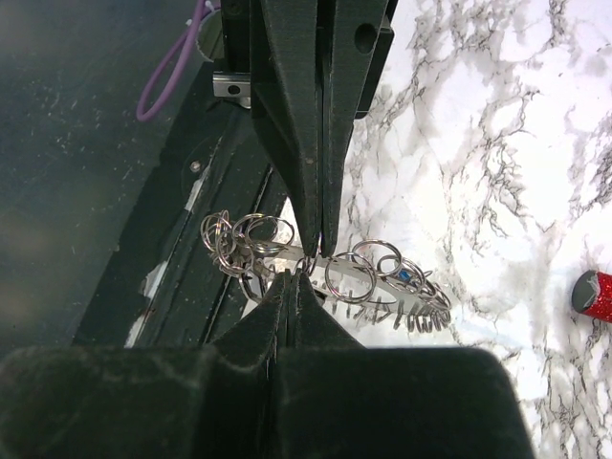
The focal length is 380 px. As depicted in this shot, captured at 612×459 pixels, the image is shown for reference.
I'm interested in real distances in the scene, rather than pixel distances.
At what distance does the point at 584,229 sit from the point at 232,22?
36.6 centimetres

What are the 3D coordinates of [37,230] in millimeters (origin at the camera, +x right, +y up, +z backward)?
(-297, 1, -406)

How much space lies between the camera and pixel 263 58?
0.15 metres

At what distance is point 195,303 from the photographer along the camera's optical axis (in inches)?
14.53

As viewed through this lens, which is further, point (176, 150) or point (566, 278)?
point (176, 150)

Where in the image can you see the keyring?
(357,279)

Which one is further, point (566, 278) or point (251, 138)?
point (251, 138)

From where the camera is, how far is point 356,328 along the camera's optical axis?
1.136ft

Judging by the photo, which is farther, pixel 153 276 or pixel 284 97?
pixel 153 276

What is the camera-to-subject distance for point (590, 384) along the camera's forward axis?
31.4cm

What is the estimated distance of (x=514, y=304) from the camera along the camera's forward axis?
33.9cm

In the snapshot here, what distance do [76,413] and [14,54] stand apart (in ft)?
2.08

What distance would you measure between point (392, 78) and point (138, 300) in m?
0.36

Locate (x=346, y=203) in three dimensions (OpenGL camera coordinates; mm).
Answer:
(39, 29, -383)

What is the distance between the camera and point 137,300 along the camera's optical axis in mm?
372

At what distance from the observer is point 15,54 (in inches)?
19.14

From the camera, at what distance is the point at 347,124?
137 mm
